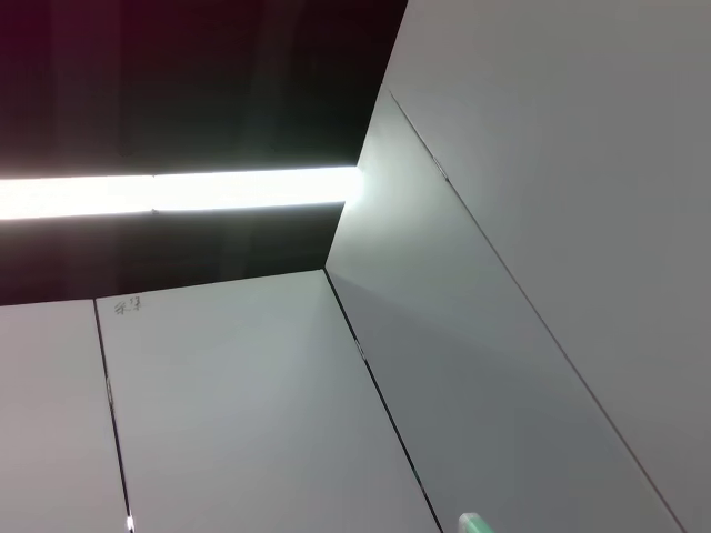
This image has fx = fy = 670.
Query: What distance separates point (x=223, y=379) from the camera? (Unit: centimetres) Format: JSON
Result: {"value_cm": 109.5}
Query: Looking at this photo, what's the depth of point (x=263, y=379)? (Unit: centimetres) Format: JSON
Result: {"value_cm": 111.0}
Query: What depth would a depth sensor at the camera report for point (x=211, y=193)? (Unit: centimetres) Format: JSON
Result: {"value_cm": 209.7}
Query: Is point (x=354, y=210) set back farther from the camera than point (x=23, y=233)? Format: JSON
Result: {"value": false}
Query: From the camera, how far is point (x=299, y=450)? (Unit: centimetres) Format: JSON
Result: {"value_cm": 102.6}
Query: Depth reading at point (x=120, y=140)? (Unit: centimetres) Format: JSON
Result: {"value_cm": 209.0}
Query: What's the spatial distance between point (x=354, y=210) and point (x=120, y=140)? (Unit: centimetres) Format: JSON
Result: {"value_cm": 120.5}
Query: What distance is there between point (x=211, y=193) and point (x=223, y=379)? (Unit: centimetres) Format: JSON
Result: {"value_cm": 111.1}
